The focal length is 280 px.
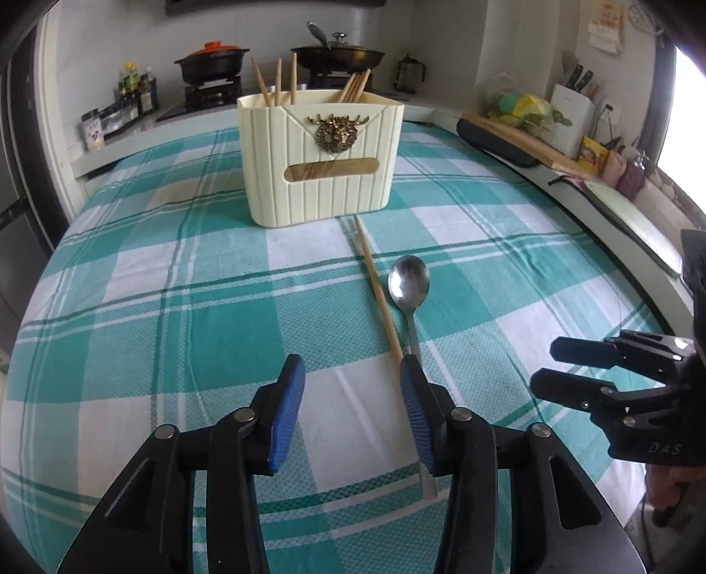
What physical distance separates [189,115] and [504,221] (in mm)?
726

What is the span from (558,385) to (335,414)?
131mm

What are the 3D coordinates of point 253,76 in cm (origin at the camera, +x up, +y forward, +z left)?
(88.1, 84.6, 41.2)

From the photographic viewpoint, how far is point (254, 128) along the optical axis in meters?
0.194

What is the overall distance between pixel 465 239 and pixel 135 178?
1.846ft

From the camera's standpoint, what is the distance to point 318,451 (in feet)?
0.440

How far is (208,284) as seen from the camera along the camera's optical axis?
21.1 centimetres

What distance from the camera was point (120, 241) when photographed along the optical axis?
0.796ft

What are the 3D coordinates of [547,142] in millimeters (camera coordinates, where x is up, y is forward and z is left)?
(507, 689, -682)

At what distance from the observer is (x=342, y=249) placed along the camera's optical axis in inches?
10.08

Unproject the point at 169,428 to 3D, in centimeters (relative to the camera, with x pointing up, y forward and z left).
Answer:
(-4.4, 6.4, 5.7)

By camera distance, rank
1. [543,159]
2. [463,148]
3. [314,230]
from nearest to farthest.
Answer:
[314,230] < [543,159] < [463,148]

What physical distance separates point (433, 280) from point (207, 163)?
41.3 centimetres

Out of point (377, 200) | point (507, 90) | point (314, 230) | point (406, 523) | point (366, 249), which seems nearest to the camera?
point (406, 523)

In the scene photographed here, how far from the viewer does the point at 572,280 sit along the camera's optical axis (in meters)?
0.264

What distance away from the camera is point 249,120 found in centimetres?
19.0

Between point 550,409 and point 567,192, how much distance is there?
1.408ft

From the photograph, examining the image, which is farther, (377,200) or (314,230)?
(377,200)

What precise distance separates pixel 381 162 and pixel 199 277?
20.9cm

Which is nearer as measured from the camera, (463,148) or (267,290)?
(267,290)

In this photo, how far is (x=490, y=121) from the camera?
1.930ft

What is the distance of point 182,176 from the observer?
0.361 metres

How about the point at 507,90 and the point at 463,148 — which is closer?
the point at 463,148
